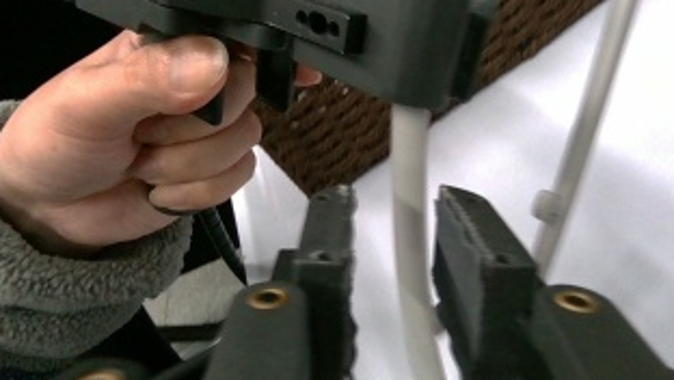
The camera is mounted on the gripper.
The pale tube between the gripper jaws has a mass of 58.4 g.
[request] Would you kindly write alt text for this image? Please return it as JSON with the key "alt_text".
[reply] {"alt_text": "Close-up of black gripper jaws on either side of a pale tube, with a hand holding a black device and a brown woven surface behind"}
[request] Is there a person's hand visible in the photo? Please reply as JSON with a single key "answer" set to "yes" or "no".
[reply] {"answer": "yes"}
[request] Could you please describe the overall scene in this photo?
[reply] A hand in a fuzzy grey sleeve holds a black device at the upper left, while two dark gripper jaws reach in from the bottom. Between the jaws runs a pale, slender tube-like object, with a brown woven surface and a bright white surface behind it.
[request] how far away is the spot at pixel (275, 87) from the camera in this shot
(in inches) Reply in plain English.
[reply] In camera coordinates, the spot at pixel (275, 87) has a depth of 6.8 in.
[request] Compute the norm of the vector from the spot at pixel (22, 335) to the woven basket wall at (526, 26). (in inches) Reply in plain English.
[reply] The spot at pixel (22, 335) and the woven basket wall at (526, 26) are 13.5 in apart.
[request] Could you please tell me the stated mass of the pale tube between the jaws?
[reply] 58.4 g
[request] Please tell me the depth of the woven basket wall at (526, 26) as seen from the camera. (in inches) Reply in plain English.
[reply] Along the camera's viewing axis, the woven basket wall at (526, 26) is 12.7 in out.
